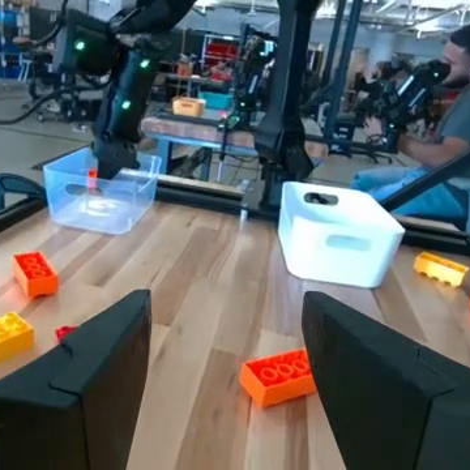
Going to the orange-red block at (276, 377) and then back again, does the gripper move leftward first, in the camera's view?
no
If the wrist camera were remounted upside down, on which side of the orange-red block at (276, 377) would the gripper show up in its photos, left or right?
right
